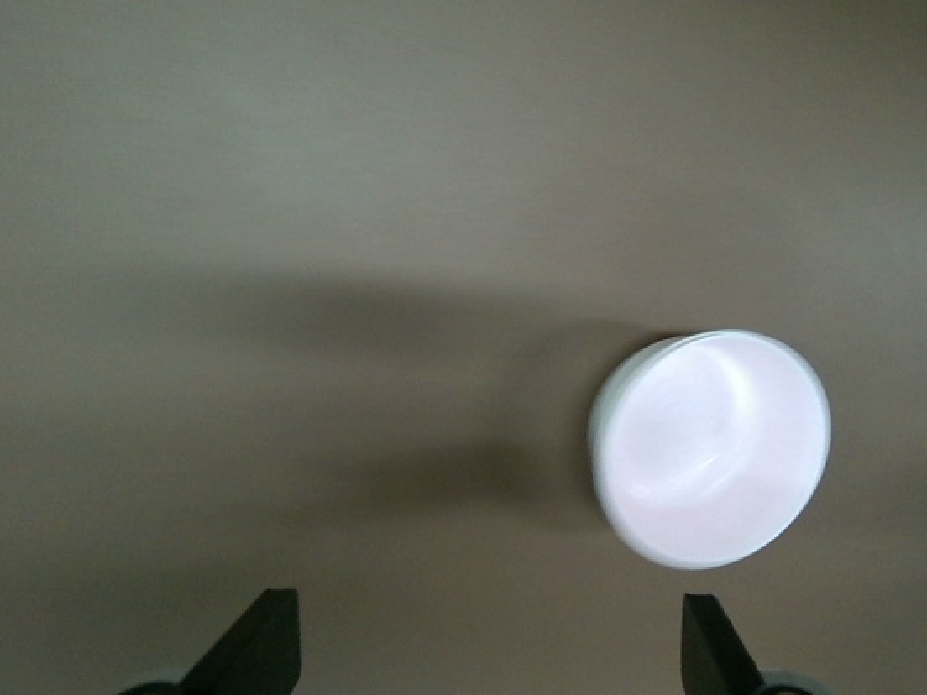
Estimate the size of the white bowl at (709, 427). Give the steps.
True size: about 12.9 cm
Opposite edges: (693, 336), (731, 561)
Size in pixels = sqrt((731 - 693)^2 + (561 - 336)^2) = 228 px
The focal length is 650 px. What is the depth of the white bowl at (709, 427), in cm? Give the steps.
Distance from the camera = focal length * true size / size in pixels = 650 * 12.9 / 228 = 36.8 cm
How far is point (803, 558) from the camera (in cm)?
41.6
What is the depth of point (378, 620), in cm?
34.6
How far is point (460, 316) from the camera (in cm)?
32.9
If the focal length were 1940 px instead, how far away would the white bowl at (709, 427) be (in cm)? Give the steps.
Distance from the camera = focal length * true size / size in pixels = 1940 * 12.9 / 228 = 109.8 cm
